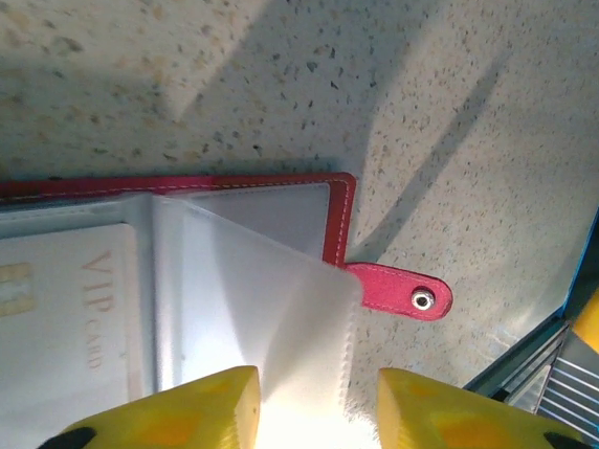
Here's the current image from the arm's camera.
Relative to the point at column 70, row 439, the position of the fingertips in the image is higher.
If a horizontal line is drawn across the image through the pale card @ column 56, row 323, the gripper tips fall below it.
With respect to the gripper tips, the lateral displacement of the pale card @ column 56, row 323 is 2.3 in to the left.
